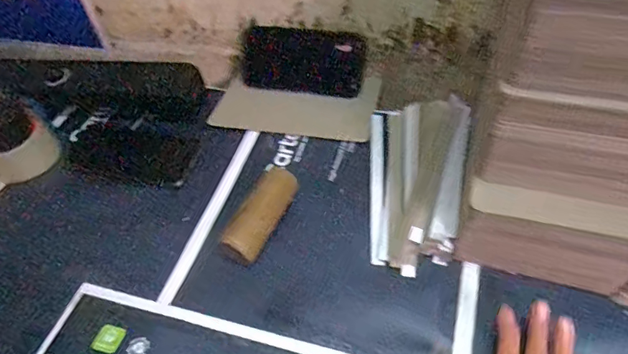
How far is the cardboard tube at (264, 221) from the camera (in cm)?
49.4
